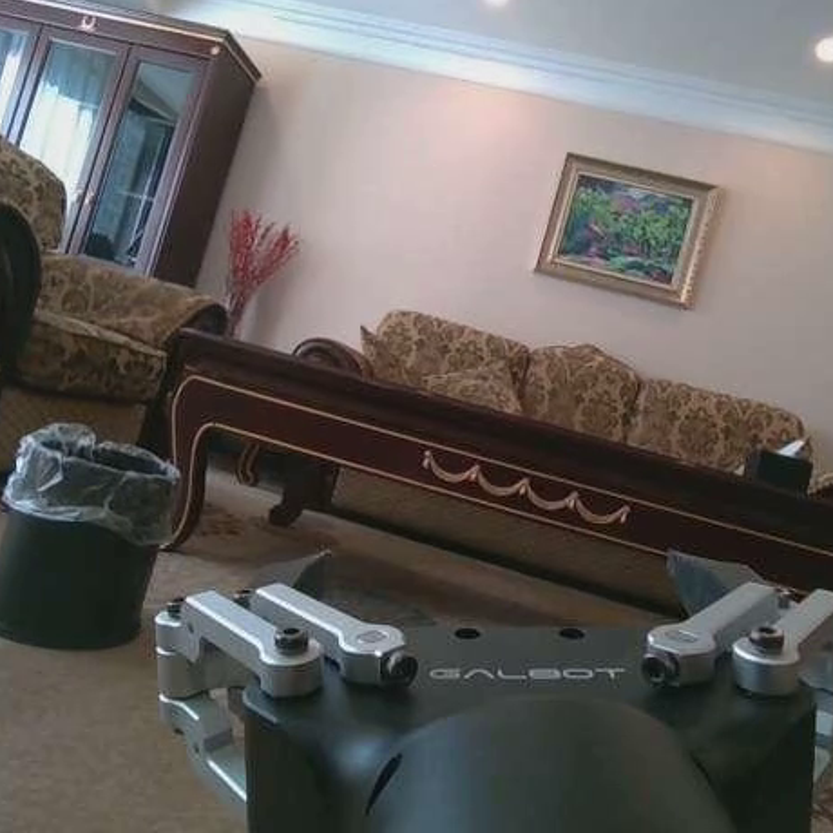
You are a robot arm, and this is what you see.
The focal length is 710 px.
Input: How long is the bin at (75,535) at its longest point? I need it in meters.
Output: 0.34 meters
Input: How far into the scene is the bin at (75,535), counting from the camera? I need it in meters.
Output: 0.97 meters
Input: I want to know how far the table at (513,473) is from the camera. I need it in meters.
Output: 1.51 meters
